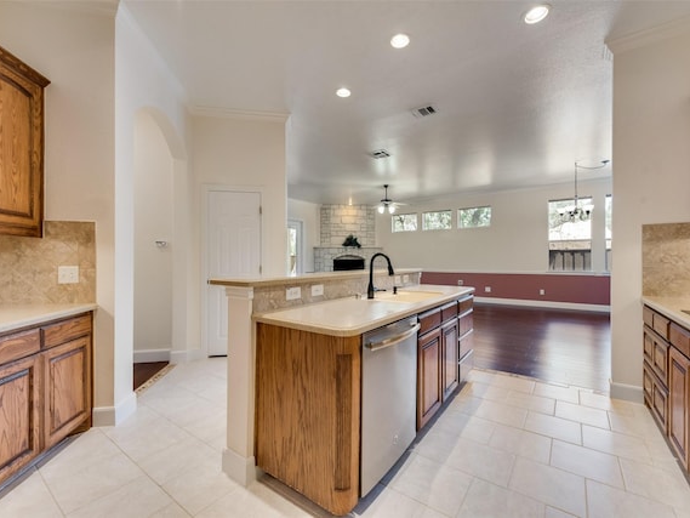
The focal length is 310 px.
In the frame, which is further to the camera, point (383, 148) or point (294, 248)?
point (294, 248)

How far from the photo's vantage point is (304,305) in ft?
6.42

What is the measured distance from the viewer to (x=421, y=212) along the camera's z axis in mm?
8884

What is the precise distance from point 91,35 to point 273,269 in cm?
237

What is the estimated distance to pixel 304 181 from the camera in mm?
6775

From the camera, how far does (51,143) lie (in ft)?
7.19

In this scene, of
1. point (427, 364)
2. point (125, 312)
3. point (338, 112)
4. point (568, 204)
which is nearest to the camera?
point (427, 364)

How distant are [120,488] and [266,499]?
76cm

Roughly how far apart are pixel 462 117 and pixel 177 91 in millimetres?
3014

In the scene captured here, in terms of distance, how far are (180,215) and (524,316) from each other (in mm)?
6127

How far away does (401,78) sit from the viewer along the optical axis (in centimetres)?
283

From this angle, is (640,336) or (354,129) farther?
(354,129)

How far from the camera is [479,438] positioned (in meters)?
2.01

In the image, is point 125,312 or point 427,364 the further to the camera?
point 125,312

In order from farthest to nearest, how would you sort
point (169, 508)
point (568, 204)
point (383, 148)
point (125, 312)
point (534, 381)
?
point (568, 204), point (383, 148), point (534, 381), point (125, 312), point (169, 508)

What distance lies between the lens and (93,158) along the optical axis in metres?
2.23

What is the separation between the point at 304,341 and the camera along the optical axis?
148 centimetres

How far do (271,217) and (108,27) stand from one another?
6.49ft

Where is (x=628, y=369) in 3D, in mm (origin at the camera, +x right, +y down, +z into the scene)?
(2272, 882, 2390)

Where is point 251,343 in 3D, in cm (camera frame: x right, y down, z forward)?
(-48, 44, 166)

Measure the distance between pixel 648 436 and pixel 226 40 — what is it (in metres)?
4.06

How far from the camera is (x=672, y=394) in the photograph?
5.53 feet

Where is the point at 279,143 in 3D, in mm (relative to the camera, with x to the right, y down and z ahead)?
(-744, -1331, 3677)
